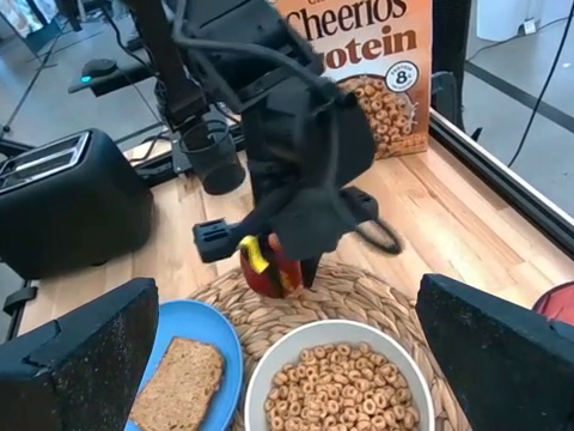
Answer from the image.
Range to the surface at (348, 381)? 344 mm.
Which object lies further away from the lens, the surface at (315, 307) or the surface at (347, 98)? The surface at (315, 307).
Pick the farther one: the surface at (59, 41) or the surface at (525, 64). The surface at (59, 41).
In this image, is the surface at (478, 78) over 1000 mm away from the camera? Yes.
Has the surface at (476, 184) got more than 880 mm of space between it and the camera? No.
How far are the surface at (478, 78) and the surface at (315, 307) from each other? 2233 mm.
